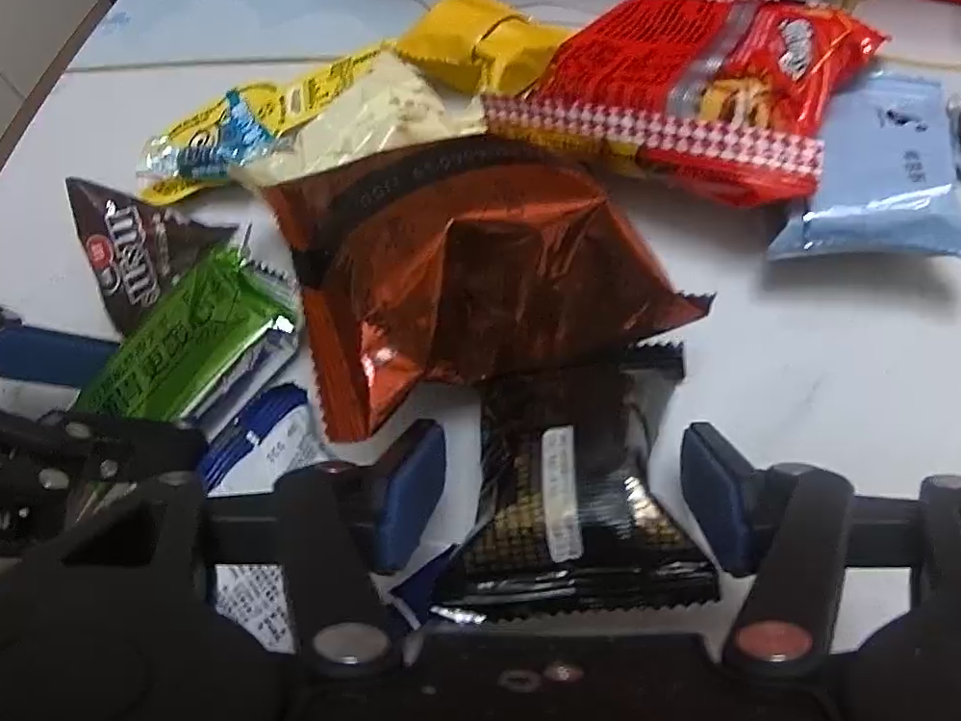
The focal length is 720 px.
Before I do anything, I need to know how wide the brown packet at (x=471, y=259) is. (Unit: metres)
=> 0.076 metres
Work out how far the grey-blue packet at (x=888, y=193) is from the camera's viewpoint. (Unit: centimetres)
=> 18.0 centimetres
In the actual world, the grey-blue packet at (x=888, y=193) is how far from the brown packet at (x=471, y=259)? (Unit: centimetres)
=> 11.2 centimetres
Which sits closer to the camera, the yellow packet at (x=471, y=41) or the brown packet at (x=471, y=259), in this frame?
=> The brown packet
